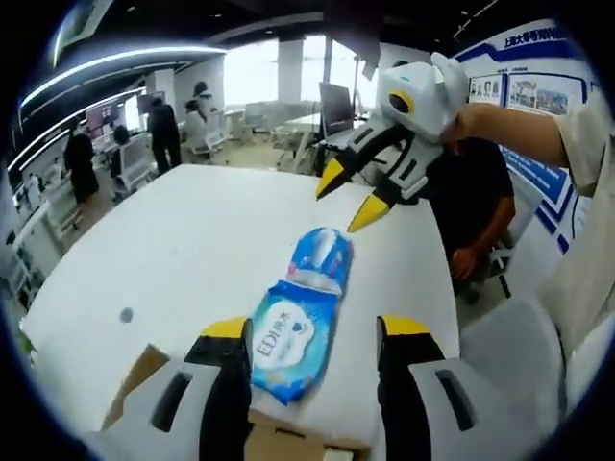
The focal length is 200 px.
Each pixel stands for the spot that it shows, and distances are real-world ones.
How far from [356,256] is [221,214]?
0.374 metres

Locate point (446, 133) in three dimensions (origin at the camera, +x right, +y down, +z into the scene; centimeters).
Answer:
(12.6, -9.1, 14.9)

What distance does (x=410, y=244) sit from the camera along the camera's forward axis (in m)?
0.450

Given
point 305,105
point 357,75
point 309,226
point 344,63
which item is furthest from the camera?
point 305,105

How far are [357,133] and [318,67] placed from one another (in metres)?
4.780

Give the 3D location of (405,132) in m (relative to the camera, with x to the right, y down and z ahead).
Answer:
(0.097, -0.105, 0.187)

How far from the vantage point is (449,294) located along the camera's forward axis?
330 mm

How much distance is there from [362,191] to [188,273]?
0.558 metres

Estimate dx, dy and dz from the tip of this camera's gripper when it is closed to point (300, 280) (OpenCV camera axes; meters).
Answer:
(-0.021, 0.031, 0.186)

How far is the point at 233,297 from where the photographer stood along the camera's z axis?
321mm

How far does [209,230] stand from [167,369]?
1.549 feet

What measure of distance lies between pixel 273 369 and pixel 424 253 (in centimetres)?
39.8

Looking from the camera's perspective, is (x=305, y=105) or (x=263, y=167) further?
(x=305, y=105)

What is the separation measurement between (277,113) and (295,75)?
3.496 ft

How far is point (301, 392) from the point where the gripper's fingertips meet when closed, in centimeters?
15.1

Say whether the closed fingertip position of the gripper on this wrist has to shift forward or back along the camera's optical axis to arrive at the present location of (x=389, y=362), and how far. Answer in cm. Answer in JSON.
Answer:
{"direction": "back", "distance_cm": 5.8}

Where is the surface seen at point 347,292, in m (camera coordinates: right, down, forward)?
(0.057, 0.112, 0.343)

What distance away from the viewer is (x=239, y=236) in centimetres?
45.0

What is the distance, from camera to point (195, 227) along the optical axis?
0.471 meters

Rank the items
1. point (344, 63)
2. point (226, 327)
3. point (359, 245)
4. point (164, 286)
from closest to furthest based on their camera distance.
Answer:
point (226, 327) < point (164, 286) < point (359, 245) < point (344, 63)

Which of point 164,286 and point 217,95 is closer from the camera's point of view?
point 164,286

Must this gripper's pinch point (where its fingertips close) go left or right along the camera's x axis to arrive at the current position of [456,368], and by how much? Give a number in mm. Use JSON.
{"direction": "right", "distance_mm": 56}

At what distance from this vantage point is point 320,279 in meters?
0.313

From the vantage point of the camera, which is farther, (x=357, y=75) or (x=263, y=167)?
(x=263, y=167)

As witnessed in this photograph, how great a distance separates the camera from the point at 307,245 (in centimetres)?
35.4

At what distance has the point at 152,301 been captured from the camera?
28.3 cm

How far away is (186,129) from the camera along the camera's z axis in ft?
7.425
